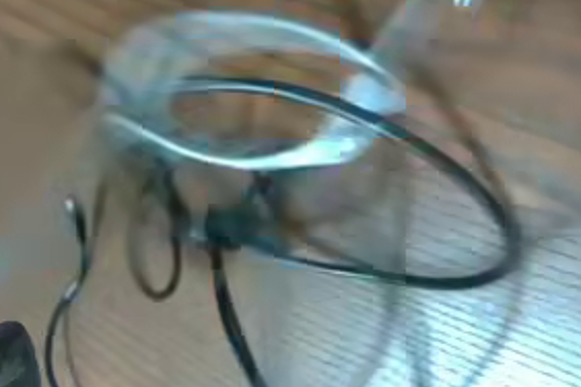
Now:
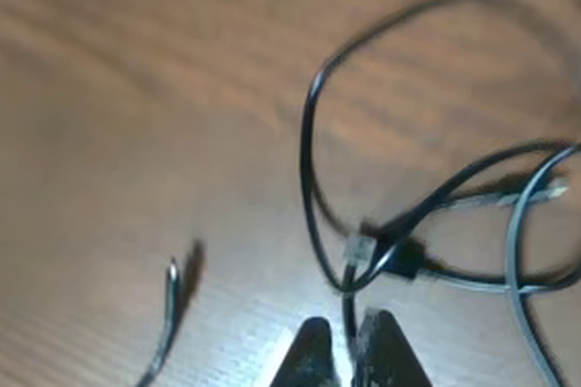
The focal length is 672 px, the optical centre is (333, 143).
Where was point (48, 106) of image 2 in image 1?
[33, 87]
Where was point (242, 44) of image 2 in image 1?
[153, 25]
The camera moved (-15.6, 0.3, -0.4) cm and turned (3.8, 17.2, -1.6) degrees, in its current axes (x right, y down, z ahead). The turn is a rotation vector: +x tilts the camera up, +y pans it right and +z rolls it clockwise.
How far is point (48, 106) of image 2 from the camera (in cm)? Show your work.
In image 1: (33, 87)
Lens distortion: small
Without the rotation = (33, 87) rotated by (-3.8, -17.2, 1.6) degrees = (-253, 112)
Shift in x = -253 - 48 = -301 px
Pixels from centre = -253 - 333 = -586 px
Depth = (focal length · move right - pixels from centre · move ahead) / shift = (672 · (-15.6) - (-586) · (-0.4)) / (-301) = (-10483.2 - 234.4) / (-301) = -10717.6 / (-301) = 35.6 cm
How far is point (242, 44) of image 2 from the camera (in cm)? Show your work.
In image 1: (153, 25)
Lens distortion: small
Without the rotation = (153, 25) rotated by (-3.8, -17.2, 1.6) degrees = (-83, 49)
Shift in x = -83 - 242 = -325 px
Pixels from centre = -83 - 333 = -416 px
Depth = (focal length · move right - pixels from centre · move ahead) / shift = (672 · (-15.6) - (-416) · (-0.4)) / (-325) = (-10483.2 - 166.4) / (-325) = -10649.6 / (-325) = 32.8 cm
